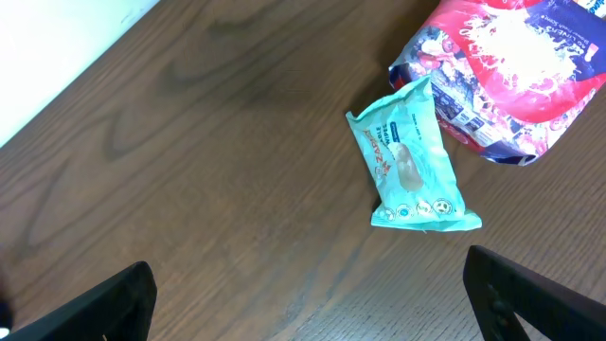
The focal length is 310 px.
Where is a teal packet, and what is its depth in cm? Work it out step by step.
Pixel: (396, 129)
Opposite edges: (381, 98), (428, 229)
Apparent size = sqrt((428 - 381)**2 + (229 - 98)**2) = 139 px
Real size ~ 11.7 cm
Distance = focal length * real size / apparent size = 310 * 11.7 / 139 = 26.1 cm
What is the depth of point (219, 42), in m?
0.32
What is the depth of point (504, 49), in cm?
22.6
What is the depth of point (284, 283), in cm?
28.3
